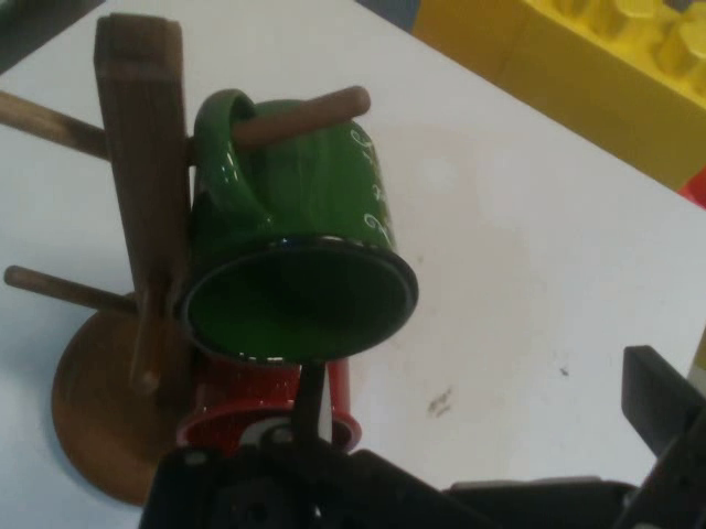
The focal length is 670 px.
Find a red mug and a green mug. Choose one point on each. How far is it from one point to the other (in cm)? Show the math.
Red mug: at (238, 396), depth ≈ 32.2 cm
Green mug: at (300, 281), depth ≈ 29.6 cm
Gap across the image ≈ 6.4 cm
Depth gap = 32.2 - 29.6 = 2.6 cm
Distance = sqrt(gap across the image^2 + depth gap^2) = sqrt(6.4^2 + 2.6^2) = 6.9 cm
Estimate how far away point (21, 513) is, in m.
0.402
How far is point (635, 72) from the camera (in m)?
0.858
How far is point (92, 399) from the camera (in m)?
0.419
